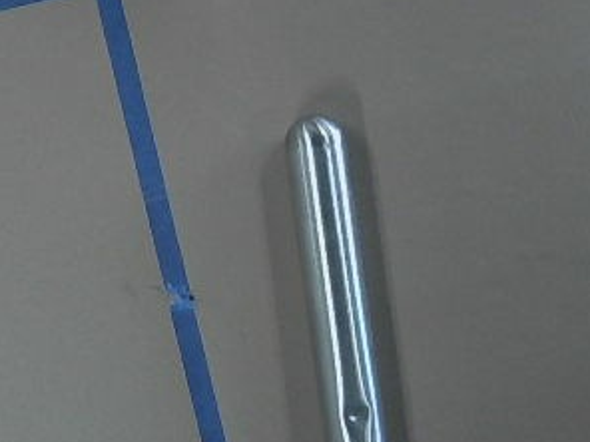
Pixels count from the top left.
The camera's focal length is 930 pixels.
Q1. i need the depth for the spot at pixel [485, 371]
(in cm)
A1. 40.1

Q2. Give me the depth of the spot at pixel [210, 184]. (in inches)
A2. 14.9

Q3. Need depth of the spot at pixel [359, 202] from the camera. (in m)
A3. 0.386

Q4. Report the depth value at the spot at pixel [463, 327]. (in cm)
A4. 39.8

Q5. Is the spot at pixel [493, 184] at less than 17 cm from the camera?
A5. nope

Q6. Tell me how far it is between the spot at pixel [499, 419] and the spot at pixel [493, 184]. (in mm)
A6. 99

